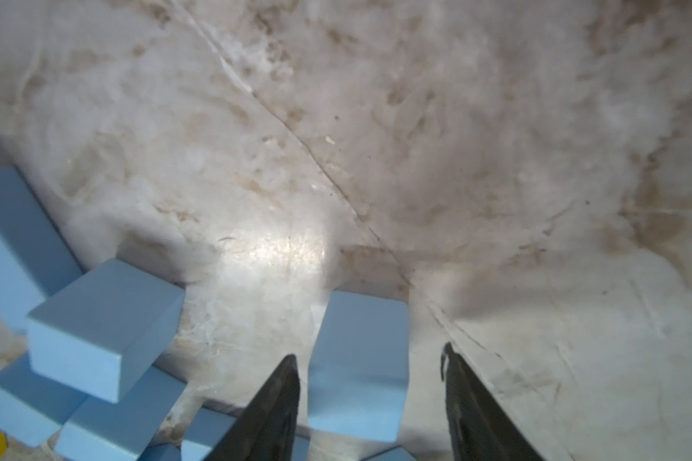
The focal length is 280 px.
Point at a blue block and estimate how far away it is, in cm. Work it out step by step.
Position in the image: (352, 365)
Edge pixels: (310, 357), (408, 374)
Span in pixels = √((408 − 310)² + (374 − 357)²) = 99 px
True span ≈ 3.0 cm
Distance = focal length × true span / span in pixels = 280 × 3.0 / 99 = 8.5 cm
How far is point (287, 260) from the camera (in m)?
0.104
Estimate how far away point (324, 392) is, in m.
0.083
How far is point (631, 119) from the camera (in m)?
0.075
